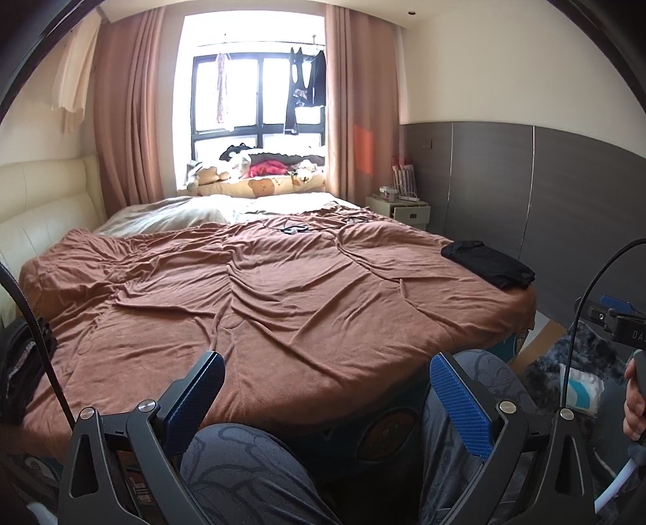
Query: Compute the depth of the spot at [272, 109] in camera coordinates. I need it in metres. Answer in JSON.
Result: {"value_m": 2.14}
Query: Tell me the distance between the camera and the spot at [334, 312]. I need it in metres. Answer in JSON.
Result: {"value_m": 0.50}
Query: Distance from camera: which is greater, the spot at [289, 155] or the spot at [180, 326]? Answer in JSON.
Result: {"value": "spot at [289, 155]"}
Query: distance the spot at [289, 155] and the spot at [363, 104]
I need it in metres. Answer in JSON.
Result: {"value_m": 0.77}
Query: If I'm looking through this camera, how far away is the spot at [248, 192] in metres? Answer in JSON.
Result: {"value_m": 1.74}
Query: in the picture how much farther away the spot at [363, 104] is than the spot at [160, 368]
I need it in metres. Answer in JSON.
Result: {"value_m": 1.34}
